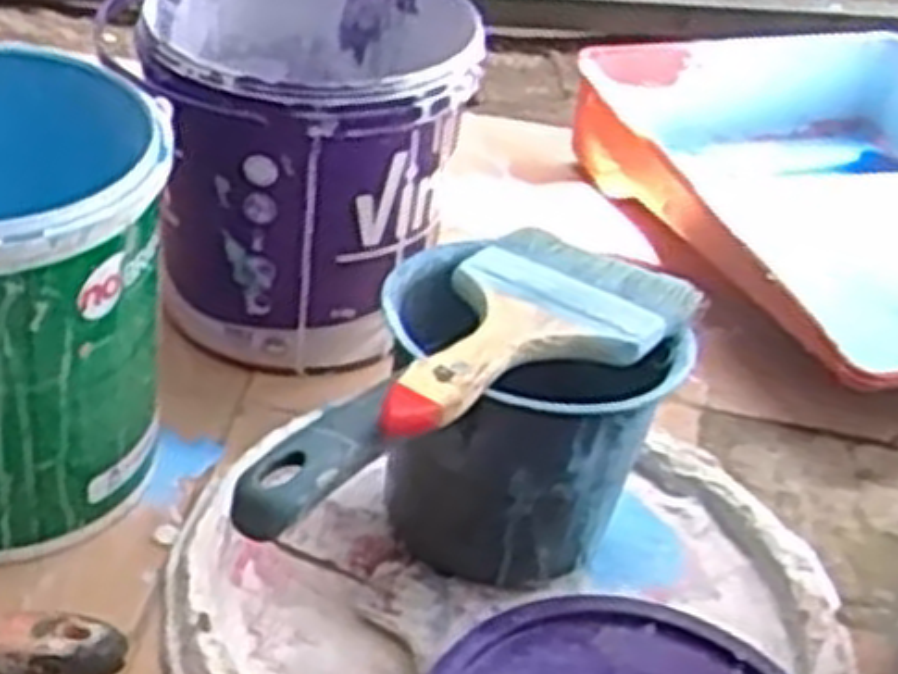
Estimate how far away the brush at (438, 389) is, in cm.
59.1
